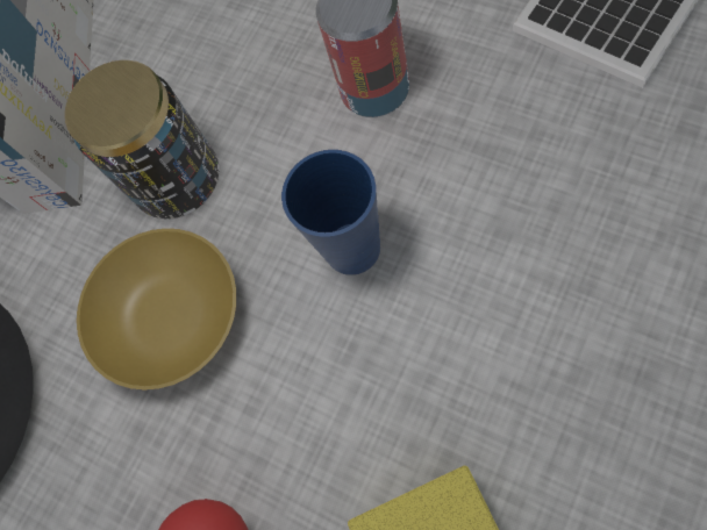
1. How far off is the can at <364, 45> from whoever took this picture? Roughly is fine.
roughly 58 cm
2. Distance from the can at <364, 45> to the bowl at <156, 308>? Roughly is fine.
roughly 29 cm
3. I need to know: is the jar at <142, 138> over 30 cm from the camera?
yep
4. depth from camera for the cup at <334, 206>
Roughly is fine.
roughly 61 cm
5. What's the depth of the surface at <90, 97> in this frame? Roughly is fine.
roughly 57 cm
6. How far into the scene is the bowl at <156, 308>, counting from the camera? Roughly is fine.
roughly 64 cm
